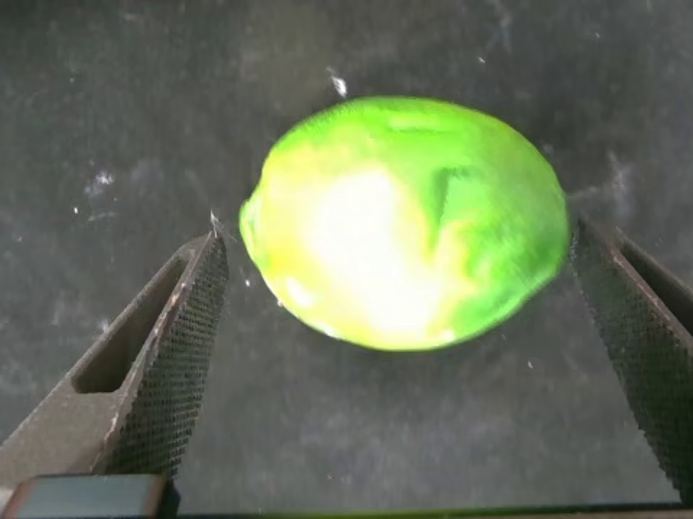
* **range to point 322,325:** 11.1 centimetres
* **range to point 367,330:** 10.7 centimetres
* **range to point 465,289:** 10.0 centimetres
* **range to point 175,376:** 8.8 centimetres
